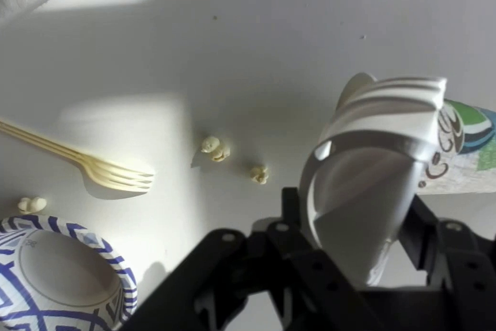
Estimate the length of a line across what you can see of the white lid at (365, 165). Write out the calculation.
Physical size ≈ 4.4 cm
Edges: (318, 142), (416, 190)
Size in the image = sqrt((416 - 318)^2 + (190 - 142)^2) = 109 px
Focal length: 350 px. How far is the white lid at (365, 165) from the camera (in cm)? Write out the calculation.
Distance = focal length * physical size / size in the image = 350 * 4.4 / 109 = 14.1 cm
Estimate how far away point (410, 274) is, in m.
0.36
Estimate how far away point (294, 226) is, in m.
0.13
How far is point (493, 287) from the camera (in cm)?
8.8
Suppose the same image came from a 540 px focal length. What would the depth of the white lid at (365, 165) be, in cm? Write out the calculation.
Distance = focal length * physical size / size in the image = 540 * 4.4 / 109 = 21.8 cm
